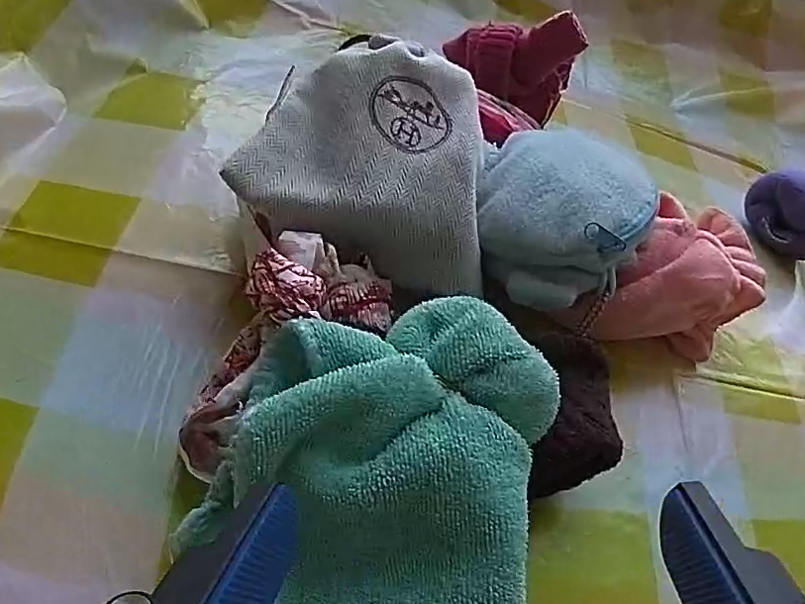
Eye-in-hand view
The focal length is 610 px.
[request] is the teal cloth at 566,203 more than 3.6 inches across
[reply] No
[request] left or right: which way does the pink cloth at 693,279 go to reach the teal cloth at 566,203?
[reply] left
